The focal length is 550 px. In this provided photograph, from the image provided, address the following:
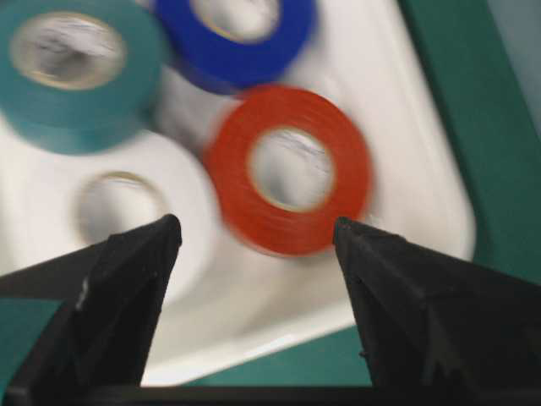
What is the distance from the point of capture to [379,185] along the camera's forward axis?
267mm

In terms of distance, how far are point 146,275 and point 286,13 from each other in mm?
171

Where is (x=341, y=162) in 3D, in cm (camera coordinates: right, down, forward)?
(3.4, -2.2, 25.2)

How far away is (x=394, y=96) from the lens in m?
0.246

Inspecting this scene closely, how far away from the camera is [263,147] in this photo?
0.860 ft

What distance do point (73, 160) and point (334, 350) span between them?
14.2cm

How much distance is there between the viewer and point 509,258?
287mm

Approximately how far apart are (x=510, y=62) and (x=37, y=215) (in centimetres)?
25.9

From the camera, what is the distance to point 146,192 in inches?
9.17

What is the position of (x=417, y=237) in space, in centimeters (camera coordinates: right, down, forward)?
(6.8, 1.2, 24.9)

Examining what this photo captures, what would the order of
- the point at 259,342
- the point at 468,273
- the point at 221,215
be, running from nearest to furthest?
1. the point at 468,273
2. the point at 259,342
3. the point at 221,215

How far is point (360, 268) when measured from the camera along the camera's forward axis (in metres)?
0.130

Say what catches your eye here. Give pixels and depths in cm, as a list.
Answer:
- red roll [288, 168]: 26.3 cm

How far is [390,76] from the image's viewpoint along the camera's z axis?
0.807 feet

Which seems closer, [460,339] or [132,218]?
[460,339]

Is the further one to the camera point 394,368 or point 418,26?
point 418,26

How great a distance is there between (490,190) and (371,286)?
198 millimetres

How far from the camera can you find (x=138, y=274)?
4.63 inches
